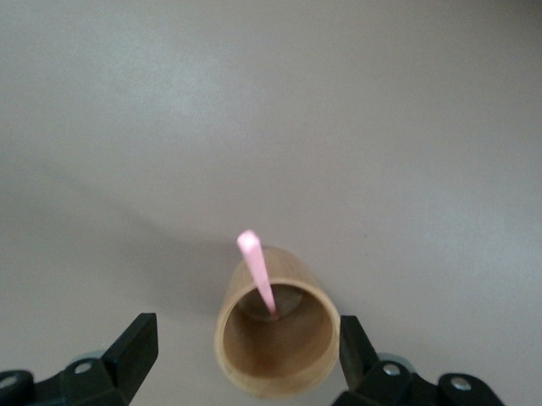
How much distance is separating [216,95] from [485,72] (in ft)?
0.923

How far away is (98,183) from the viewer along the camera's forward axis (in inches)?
12.85

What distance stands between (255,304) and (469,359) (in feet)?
0.795

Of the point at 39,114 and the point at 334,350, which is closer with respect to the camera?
the point at 334,350

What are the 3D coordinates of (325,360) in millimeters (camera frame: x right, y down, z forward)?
(35, 104, 217)

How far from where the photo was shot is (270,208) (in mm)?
335

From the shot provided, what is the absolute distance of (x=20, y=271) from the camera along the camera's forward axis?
0.326m

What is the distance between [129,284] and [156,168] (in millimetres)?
121

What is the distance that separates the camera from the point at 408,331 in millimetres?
347

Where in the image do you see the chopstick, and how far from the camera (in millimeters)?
(259, 274), 167 millimeters

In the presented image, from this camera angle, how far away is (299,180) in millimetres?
336

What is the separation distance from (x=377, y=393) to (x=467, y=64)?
36.1 centimetres

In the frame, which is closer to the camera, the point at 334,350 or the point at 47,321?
the point at 334,350

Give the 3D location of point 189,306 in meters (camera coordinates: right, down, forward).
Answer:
(-0.086, 0.105, 0.335)

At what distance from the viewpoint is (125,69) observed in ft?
1.061

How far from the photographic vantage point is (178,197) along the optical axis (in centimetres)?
33.1

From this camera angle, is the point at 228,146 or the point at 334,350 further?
the point at 228,146

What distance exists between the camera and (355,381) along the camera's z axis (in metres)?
0.120
